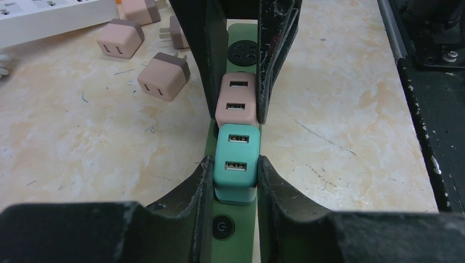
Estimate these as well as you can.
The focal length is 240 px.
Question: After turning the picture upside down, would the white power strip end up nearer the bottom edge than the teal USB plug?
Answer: Yes.

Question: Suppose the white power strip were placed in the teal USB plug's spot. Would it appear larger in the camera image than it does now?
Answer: Yes.

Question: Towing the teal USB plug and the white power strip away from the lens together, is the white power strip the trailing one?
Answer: No.

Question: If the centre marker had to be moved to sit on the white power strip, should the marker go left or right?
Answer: Left.

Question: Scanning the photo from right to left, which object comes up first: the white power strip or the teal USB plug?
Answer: The teal USB plug.

